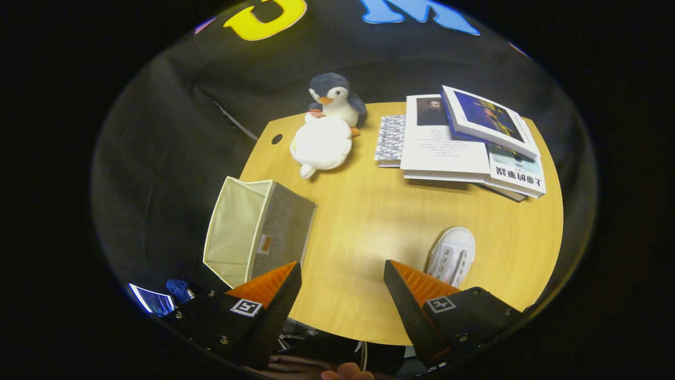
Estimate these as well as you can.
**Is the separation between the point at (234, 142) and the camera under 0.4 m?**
Nope.

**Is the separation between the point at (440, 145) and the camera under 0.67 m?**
Yep.

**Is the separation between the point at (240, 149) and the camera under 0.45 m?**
Nope.

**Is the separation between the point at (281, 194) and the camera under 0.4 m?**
Yep.

